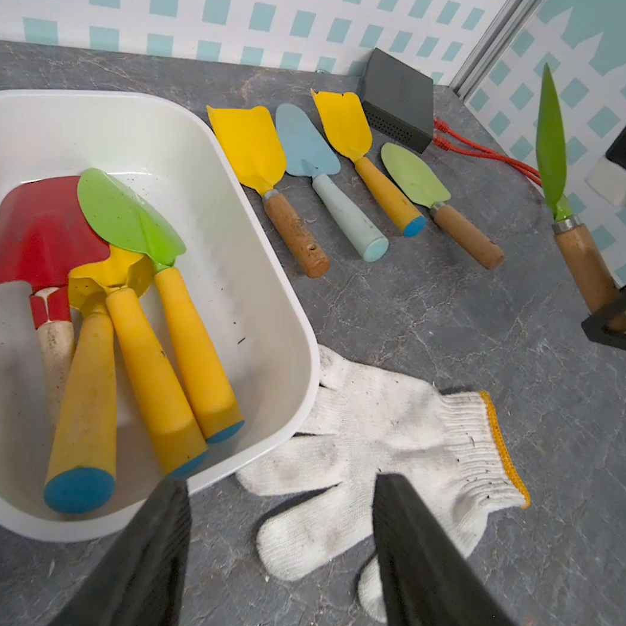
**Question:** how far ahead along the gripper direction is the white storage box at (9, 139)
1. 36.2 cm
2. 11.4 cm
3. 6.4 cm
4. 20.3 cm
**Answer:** 4.

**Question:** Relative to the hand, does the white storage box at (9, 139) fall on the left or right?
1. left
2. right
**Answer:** 1.

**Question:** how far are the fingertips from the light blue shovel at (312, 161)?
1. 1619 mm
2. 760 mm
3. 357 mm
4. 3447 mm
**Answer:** 3.

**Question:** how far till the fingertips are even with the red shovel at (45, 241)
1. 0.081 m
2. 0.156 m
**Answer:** 2.

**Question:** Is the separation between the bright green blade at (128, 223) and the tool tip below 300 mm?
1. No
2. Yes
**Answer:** 2.

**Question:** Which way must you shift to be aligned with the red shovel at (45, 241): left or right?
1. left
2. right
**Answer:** 1.

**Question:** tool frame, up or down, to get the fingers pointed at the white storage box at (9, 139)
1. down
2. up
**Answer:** 2.

